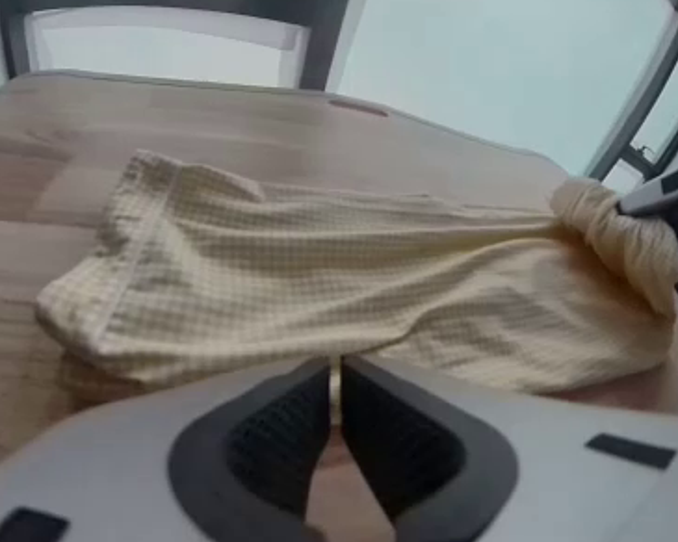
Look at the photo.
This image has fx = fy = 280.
Prompt: Locate the pants with one point.
Response: (368,279)

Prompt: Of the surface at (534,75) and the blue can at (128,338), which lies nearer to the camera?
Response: There isn't a blue can in this view.

